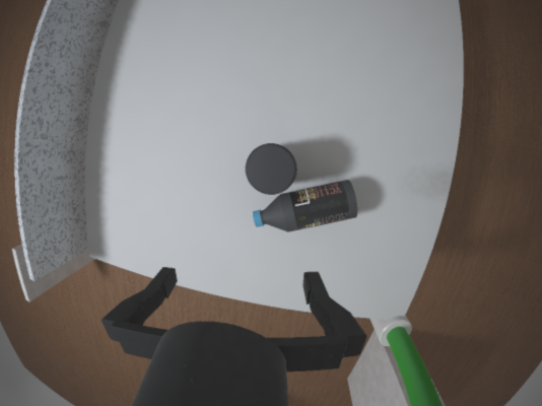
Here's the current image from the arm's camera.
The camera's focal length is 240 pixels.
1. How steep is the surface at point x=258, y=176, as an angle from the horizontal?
roughly 0°
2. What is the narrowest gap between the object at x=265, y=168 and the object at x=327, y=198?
roughly 0.5 in
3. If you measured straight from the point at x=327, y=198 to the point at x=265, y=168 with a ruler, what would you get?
roughly 4.6 in
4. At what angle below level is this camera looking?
roughly 78°
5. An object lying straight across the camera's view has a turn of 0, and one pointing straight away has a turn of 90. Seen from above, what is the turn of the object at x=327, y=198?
roughly 13°
